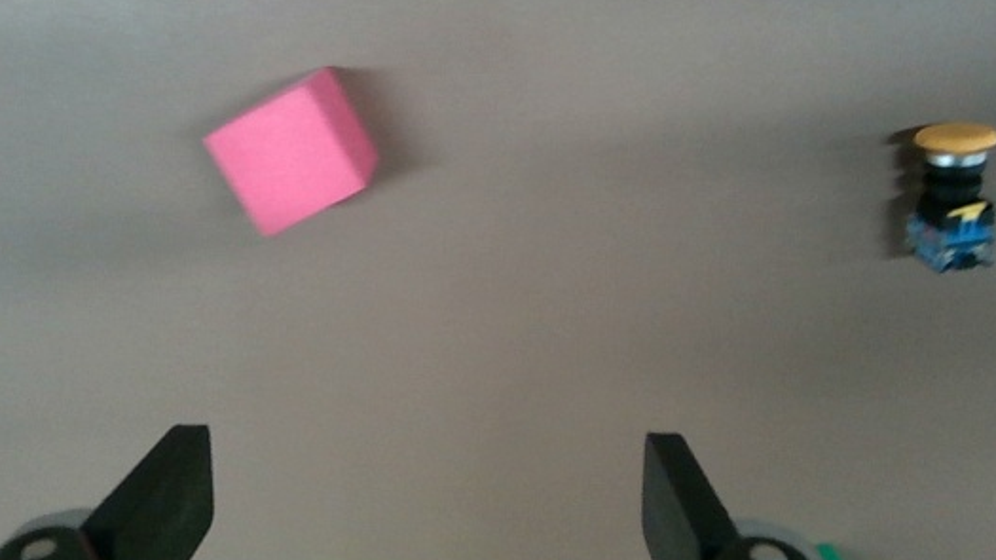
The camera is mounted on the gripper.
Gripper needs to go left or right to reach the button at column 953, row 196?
right

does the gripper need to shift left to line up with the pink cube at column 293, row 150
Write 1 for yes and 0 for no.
1

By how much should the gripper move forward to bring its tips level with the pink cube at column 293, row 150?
20.5 centimeters

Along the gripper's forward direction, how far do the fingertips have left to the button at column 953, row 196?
24.1 centimeters

